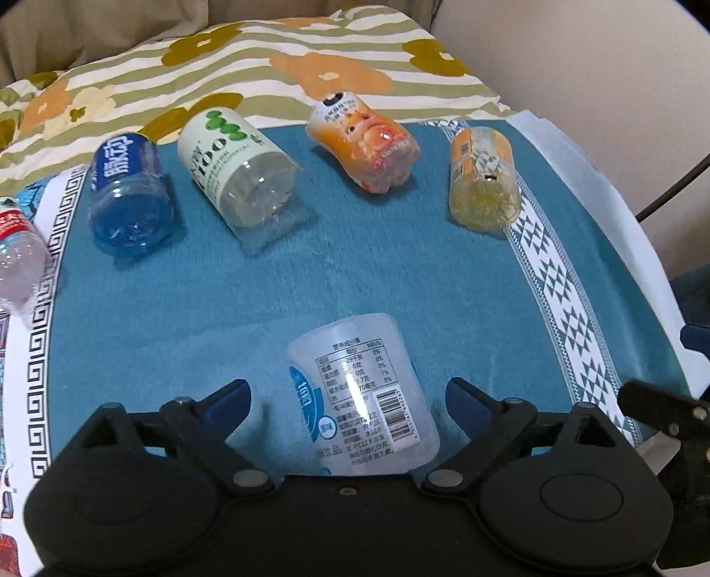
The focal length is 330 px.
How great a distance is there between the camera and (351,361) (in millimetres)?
141

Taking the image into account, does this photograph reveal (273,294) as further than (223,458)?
Yes

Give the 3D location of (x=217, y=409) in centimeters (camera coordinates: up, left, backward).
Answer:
(-3.8, 4.9, -11.2)

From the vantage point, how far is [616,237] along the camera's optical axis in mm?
249

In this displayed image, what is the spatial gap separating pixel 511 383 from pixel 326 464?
0.145 metres

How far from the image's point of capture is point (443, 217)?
0.857 ft

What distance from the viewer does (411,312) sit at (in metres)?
0.222

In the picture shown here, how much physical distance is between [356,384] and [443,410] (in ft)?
0.289

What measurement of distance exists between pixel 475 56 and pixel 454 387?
1.220 metres

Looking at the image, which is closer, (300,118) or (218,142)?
(218,142)

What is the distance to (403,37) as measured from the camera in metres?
0.776

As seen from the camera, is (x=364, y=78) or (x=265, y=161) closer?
(x=265, y=161)

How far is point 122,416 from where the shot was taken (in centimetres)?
7.8

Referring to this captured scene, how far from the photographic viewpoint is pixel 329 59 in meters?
0.674

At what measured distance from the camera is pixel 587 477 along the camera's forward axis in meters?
0.050

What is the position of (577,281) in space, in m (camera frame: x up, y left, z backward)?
(0.025, -0.215, -0.256)

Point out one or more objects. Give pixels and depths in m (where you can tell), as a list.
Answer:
- clear cup [362, 394]
- teal cloth [399, 275]: 0.232 m

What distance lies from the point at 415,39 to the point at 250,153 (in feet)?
3.235
